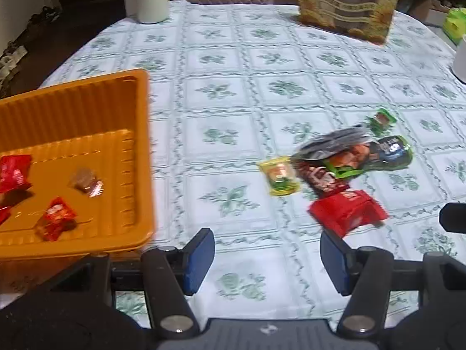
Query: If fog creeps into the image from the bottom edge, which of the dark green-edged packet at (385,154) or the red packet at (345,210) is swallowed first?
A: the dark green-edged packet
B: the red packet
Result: B
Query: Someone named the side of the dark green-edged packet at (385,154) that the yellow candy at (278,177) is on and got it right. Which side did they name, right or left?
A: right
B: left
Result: B
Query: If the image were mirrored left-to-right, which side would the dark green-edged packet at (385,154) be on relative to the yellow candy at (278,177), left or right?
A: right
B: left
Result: B
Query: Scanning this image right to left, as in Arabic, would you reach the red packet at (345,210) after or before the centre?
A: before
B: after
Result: A
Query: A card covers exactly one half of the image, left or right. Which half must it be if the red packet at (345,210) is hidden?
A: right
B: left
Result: A
